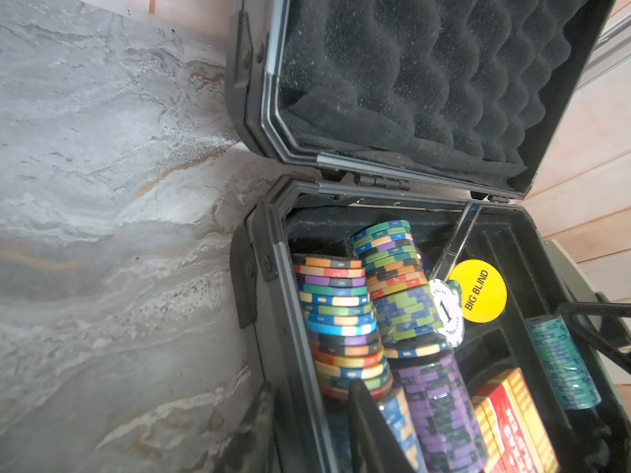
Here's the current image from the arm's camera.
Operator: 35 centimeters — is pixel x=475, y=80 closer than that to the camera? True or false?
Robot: True
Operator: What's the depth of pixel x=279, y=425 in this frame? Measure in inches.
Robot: 3.6 inches
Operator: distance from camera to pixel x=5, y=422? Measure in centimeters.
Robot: 7.5 centimeters
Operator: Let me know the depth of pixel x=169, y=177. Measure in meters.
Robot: 0.129 meters
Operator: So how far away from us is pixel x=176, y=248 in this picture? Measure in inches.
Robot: 4.7 inches
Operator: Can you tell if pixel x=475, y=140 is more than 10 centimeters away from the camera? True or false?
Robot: True
